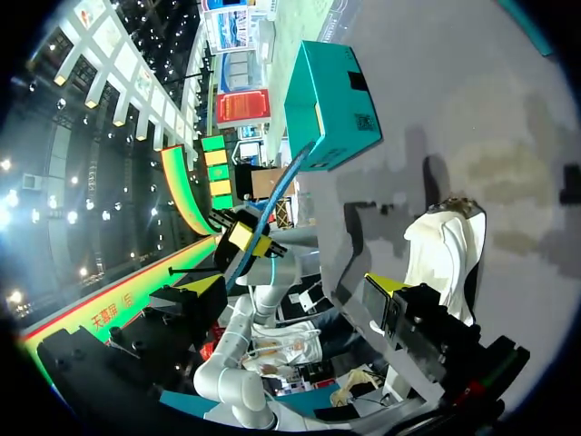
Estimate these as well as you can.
For this image, is the camera closer to point (142, 287) or not, when compared with the shoe near (445, 255)? Answer in JSON.
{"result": false}

camera to the box near (331, 101) distance pls
(in meters) Answer in JSON.
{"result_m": 0.35}

How far is point (314, 314) from me, looking through this camera? (in meters) Answer in JSON.
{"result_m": 1.96}

Depth reading at point (442, 261)? (in meters) Answer in JSON.
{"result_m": 0.18}

